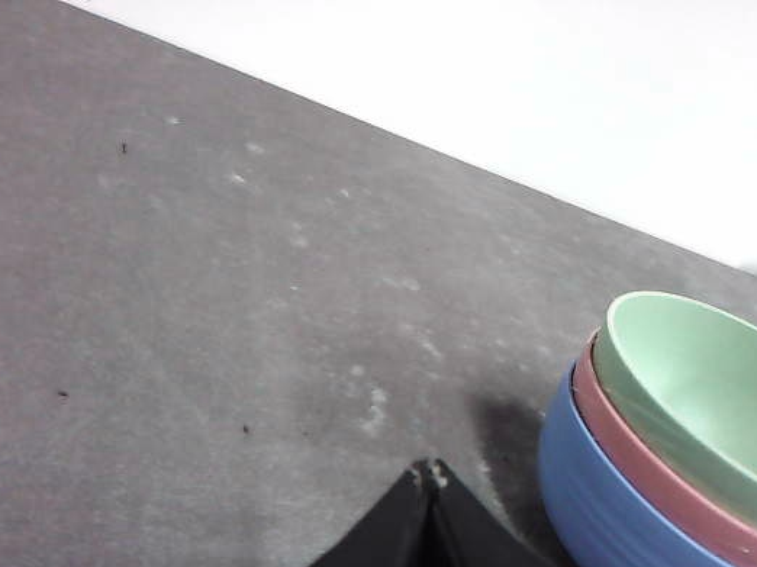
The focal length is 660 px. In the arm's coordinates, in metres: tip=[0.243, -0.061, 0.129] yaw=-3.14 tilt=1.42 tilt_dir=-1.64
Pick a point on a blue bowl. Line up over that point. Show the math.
Blue bowl: at (638, 557)
Going straight down, the gripper lands: below the image
Offset right in the image ≈ 0.125 m
Offset up in the image ≈ 0.085 m
Image right, in the arm's axes = (cos(yaw), sin(yaw)) = (cos(-3.14), sin(-3.14)) = (-1.000, -0.002)
Image up, in the arm's axes = (-sin(yaw), cos(yaw)) = (0.002, -1.000)
Move = offset right · image right + offset up · image up = 0.125 · (-1.000, -0.002) + 0.085 · (0.002, -1.000) = (-0.125, -0.085) m
Goal = tip + move = (0.243, -0.061) + (-0.125, -0.085) = (0.118, -0.146) m
Length of the move = √((-0.125)² + (-0.085)²) = 0.151 m
Lined up to begin with (within 0.02 m)? 0.151 ≥ 0.02, so no
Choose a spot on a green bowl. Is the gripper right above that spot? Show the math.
Green bowl: at (741, 414)
Going straight down, the gripper lands: below the image
Offset right in the image ≈ 0.209 m
Offset up in the image ≈ 0.197 m
Image right, in the arm's axes = (cos(yaw), sin(yaw)) = (cos(-3.14), sin(-3.14)) = (-1.000, -0.002)
Image up, in the arm's axes = (-sin(yaw), cos(yaw)) = (0.002, -1.000)
Move = offset right · image right + offset up · image up = 0.209 · (-1.000, -0.002) + 0.197 · (0.002, -1.000) = (-0.209, -0.197) m
Goal = tip + move = (0.243, -0.061) + (-0.209, -0.197) = (0.034, -0.258) m
Length of the move = √((-0.209)² + (-0.197)²) = 0.287 m
Lined up (within 0.02 m)? 0.287 ≥ 0.02, so no
